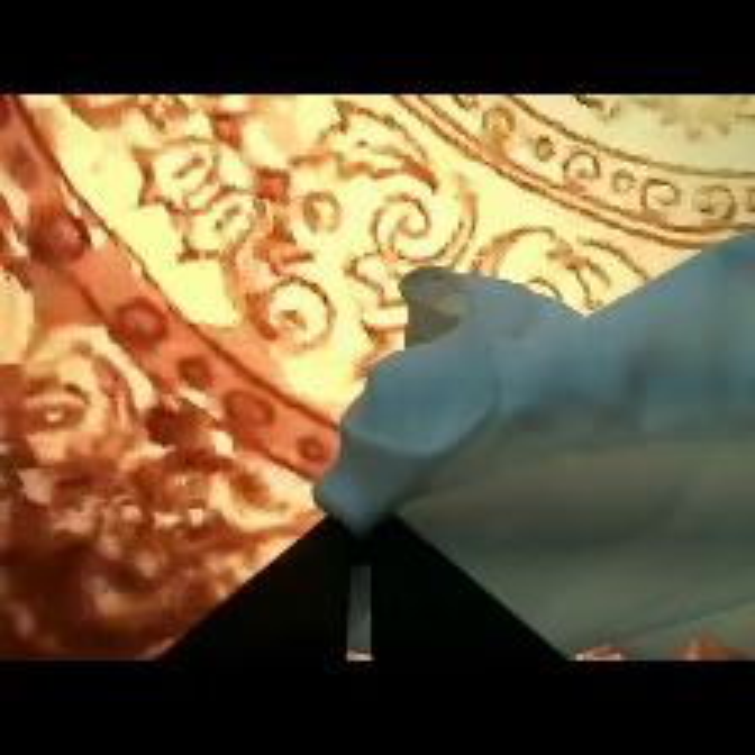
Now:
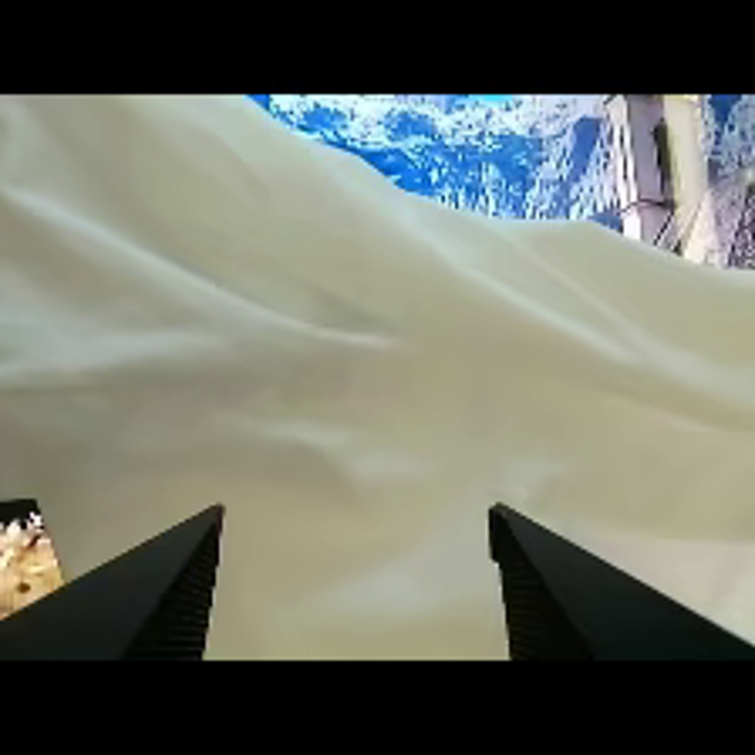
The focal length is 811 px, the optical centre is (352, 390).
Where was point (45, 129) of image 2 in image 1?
out of view
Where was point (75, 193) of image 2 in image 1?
out of view
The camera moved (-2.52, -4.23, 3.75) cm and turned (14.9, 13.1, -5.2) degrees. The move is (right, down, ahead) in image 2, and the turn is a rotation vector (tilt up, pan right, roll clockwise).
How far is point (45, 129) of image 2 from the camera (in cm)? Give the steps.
Same point in image 1: out of view, so can't triangulate
Depth ≈ 31.9 cm
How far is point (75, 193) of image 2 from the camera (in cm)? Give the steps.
Same point in image 1: out of view, so can't triangulate
Depth ≈ 31.7 cm
